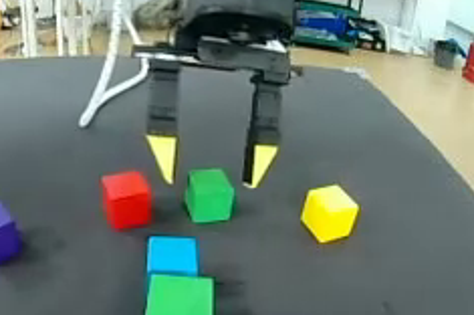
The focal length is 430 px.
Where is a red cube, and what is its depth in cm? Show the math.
Position in the image: (126, 190)
Edges: (124, 174), (130, 227)
Size in pixels = sqrt((130 - 124)^2 + (227 - 174)^2) = 53 px
Actual size ≈ 4.0 cm
Depth = focal length * actual size / size in pixels = 430 * 4.0 / 53 = 32.5 cm
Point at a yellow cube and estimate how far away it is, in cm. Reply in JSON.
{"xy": [331, 211], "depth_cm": 30.6}
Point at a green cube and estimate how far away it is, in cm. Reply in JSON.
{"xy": [178, 305], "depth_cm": 19.0}
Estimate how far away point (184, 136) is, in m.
0.45
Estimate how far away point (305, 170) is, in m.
0.41
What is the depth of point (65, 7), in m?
2.38
